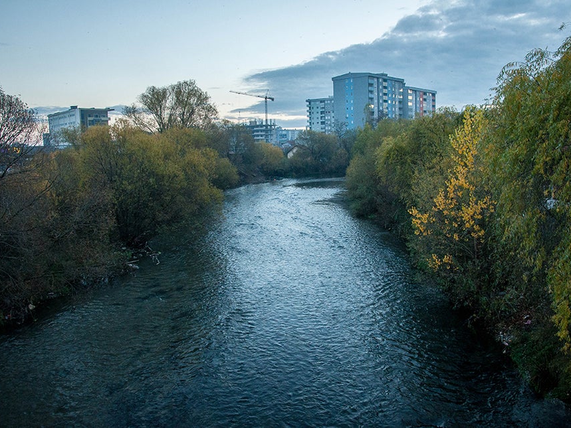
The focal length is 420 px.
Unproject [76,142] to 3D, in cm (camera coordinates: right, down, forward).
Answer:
(-1976, -675, 4009)

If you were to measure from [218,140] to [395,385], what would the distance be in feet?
196

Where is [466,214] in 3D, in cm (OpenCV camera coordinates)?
(674, 1, 1560)

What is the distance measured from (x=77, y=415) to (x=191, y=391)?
3.12 meters

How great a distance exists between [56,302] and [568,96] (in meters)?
21.4

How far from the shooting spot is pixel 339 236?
32.3 m

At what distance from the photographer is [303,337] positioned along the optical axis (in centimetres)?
1608

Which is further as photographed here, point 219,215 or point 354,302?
point 219,215

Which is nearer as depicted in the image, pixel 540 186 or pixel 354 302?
pixel 540 186

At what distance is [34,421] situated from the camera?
11574 mm

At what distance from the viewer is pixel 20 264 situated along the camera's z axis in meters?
18.2

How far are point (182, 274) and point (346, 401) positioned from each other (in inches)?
571

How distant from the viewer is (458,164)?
1659 cm

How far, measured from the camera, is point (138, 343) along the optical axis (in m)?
15.8

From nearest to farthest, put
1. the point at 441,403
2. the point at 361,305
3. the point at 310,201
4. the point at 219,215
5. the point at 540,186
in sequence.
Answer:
1. the point at 540,186
2. the point at 441,403
3. the point at 361,305
4. the point at 219,215
5. the point at 310,201

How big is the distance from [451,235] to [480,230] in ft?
4.29

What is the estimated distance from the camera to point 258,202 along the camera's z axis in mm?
52526

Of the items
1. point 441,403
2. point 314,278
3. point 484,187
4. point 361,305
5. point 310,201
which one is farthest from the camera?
point 310,201

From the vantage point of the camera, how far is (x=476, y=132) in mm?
16202

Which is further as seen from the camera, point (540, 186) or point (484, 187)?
point (484, 187)

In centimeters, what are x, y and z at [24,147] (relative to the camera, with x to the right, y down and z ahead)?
(-1193, -302, 1943)

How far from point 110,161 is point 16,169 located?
848 cm

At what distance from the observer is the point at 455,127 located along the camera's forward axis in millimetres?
26823
